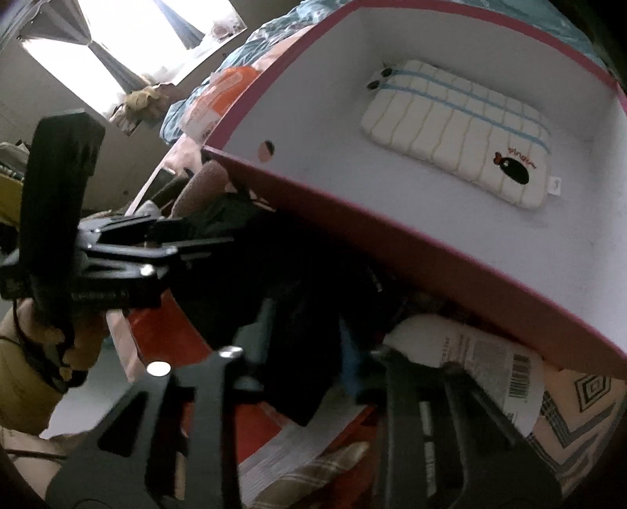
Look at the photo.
Input: depth from camera for the spot at pixel [120, 194]
1) 2.96 metres
2) 0.82 metres
3) 5.62 metres
4) 1.56 metres
Output: 4)
Input: depth from camera for the spot at pixel [115, 317]
1) 0.52 metres
2) 0.27 metres
Output: 2)
Input: depth from camera for the spot at pixel [486, 109]
1) 0.07 metres
2) 0.14 metres
3) 0.30 metres
Output: 2)
Input: depth from camera for the spot at pixel [460, 201]
1) 0.23 metres
2) 0.37 metres
3) 0.14 metres
Output: 3)
Input: depth from camera for the spot at pixel [299, 52]
1) 0.64 metres
2) 0.14 metres
3) 0.30 metres
4) 1.38 metres
Output: 2)
Input: depth from camera for the spot at pixel [163, 318]
1) 0.14 metres
2) 0.10 metres
Output: 1)
Input: Checking: how far is the spot at pixel [479, 154] from my camera right now?
1) 0.13 metres
2) 0.63 metres
3) 0.06 metres
4) 0.29 metres
Output: 1)
Input: Measure the straight-line distance from the spot at pixel [120, 194] to the spot at pixel [299, 52].
1) 2.11 metres
2) 4.37 metres
Output: 1)
